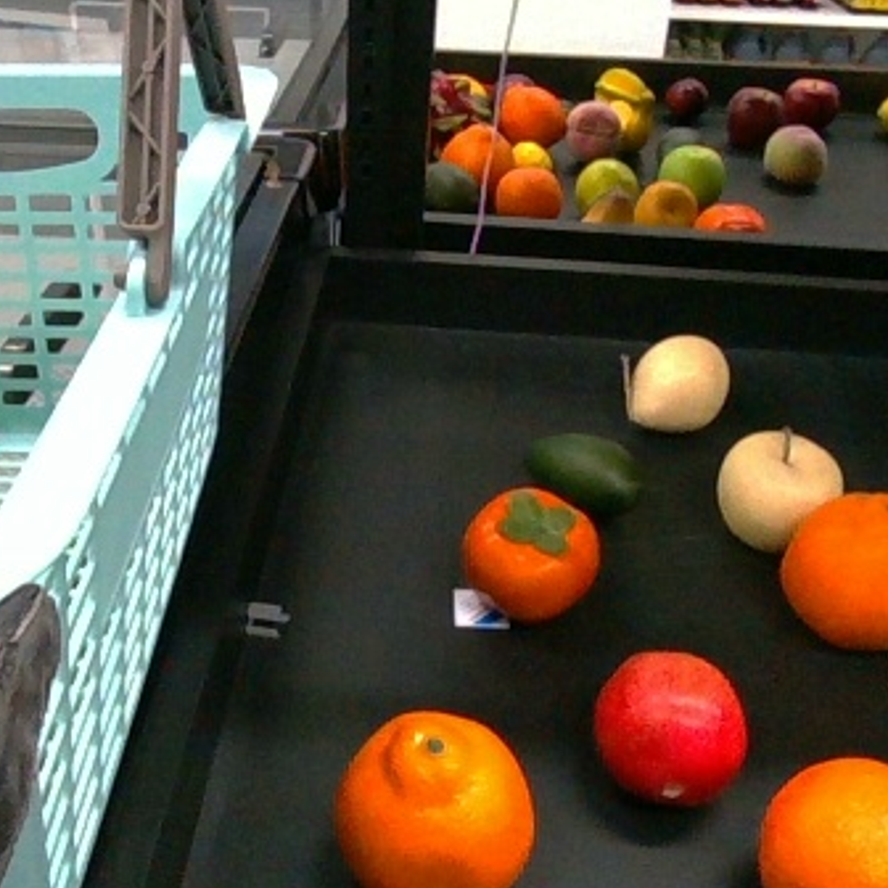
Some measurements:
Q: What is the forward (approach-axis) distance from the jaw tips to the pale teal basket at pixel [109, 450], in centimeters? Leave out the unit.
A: 10.8
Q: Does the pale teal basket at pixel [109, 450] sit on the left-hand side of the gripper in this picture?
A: yes
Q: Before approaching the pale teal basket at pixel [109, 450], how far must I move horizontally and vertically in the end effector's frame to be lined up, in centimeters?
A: 6.5 to the left and 4.8 down
